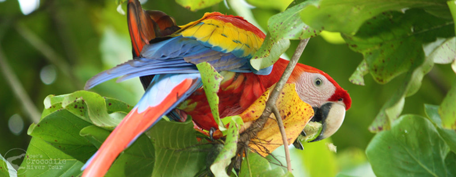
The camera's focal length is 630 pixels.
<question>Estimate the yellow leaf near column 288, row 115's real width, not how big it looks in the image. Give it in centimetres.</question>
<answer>About 11cm.</answer>
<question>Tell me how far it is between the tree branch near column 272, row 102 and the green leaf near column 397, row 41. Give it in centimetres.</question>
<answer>About 27cm.</answer>
